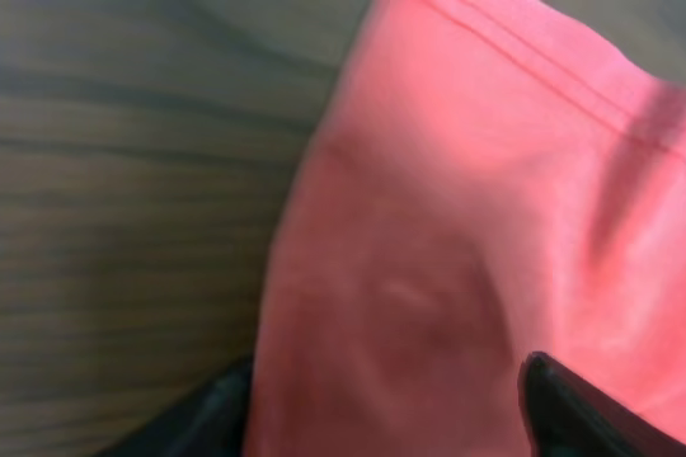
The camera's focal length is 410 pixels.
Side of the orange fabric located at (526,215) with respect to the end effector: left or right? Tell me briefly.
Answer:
Hmm, right.
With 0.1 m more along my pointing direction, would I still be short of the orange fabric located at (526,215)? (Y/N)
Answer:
N
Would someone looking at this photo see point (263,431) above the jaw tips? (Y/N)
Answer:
N.
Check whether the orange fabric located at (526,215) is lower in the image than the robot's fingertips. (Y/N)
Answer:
N.
